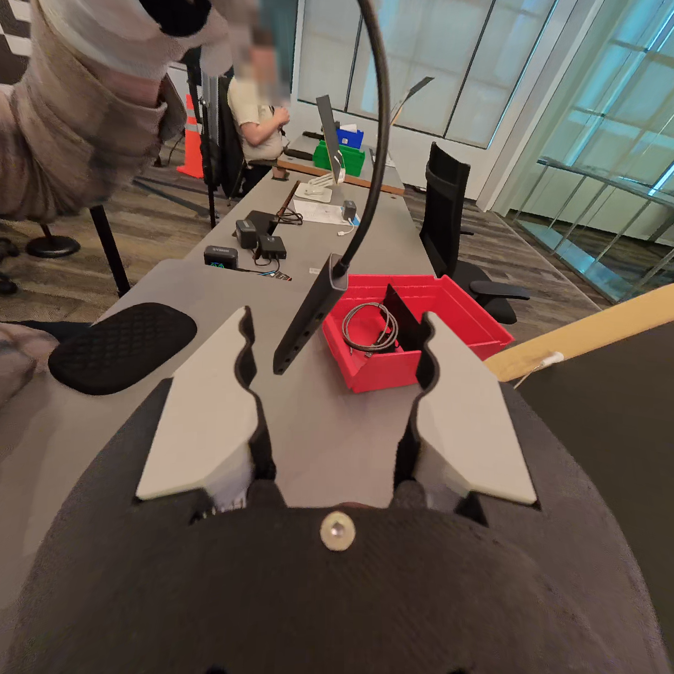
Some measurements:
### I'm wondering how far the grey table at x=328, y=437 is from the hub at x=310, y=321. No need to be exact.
30 cm

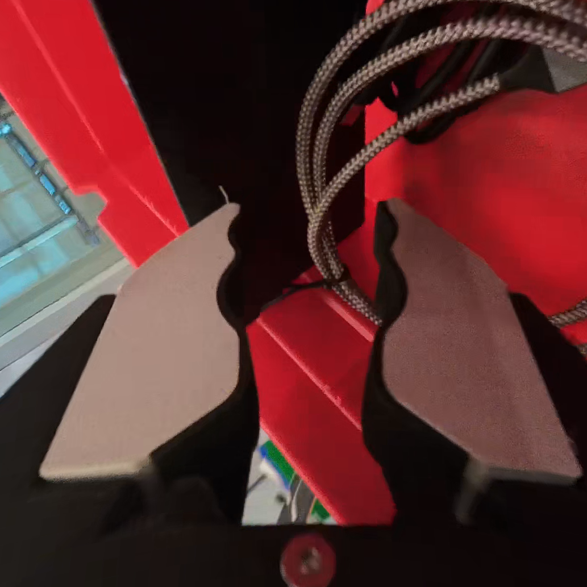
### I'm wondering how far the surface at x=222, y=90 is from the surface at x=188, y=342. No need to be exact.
6 cm

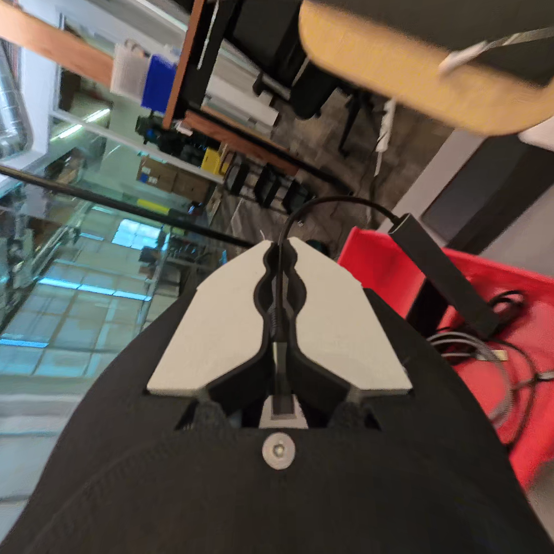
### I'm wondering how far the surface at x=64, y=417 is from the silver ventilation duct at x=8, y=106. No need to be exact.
406 cm

